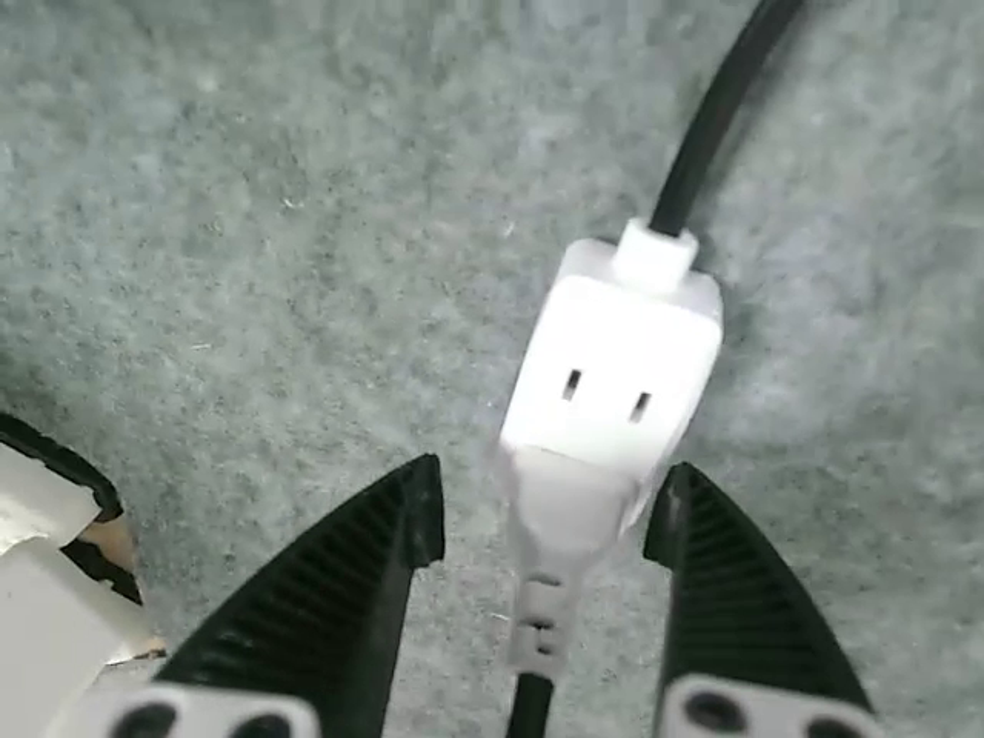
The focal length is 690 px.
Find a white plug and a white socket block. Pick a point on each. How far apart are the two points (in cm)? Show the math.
White plug: pixel (557, 531), depth ≈ 11.5 cm
White socket block: pixel (618, 369), depth ≈ 11.1 cm
Difference in the image plane ≈ 2.8 cm
Depth difference = 11.5 - 11.1 = 0.4 cm
Distance = √(difference in the image plane² + depth difference²) = √(2.8² + 0.4²) = 2.8 cm
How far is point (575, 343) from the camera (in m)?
0.111
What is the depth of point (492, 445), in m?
0.153
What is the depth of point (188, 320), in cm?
15.6
